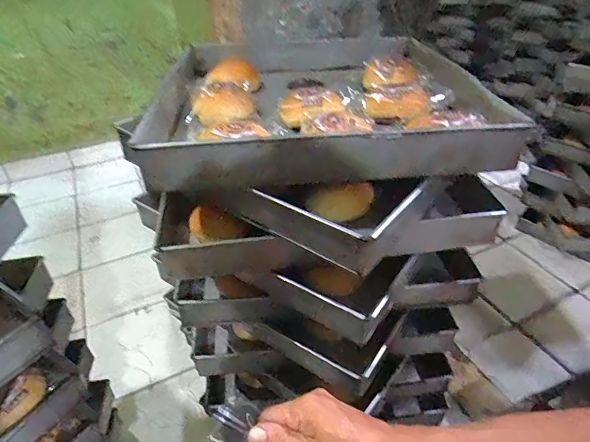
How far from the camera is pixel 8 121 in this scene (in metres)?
1.893

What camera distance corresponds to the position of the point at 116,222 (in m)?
1.770

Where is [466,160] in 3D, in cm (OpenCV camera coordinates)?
(20.8, -7.3, 48.3)

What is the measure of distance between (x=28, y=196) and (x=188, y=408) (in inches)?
63.60

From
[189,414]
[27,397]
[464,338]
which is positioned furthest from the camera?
[464,338]

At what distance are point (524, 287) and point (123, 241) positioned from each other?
1567 mm

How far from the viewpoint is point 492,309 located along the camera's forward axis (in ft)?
4.294

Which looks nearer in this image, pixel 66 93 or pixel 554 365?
pixel 554 365

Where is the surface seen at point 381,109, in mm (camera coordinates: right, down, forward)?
(129, -167, 595)

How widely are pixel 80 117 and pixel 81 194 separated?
388 millimetres

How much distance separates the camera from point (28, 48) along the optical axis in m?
1.779

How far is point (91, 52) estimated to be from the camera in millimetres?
1888

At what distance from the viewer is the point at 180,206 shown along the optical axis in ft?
1.902

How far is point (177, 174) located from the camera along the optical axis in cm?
47.1

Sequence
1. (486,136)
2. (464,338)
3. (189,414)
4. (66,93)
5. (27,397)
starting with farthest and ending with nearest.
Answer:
(66,93) > (464,338) > (189,414) > (27,397) > (486,136)

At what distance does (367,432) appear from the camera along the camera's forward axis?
0.366 metres

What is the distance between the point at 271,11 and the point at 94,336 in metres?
1.960

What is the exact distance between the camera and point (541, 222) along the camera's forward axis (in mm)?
1410

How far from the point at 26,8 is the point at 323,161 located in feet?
6.233

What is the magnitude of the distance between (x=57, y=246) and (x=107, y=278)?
24.3 cm

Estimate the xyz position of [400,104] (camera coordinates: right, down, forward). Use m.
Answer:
(0.154, -0.171, 0.584)

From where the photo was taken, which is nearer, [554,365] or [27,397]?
[27,397]

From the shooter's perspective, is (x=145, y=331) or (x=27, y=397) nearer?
(x=27, y=397)
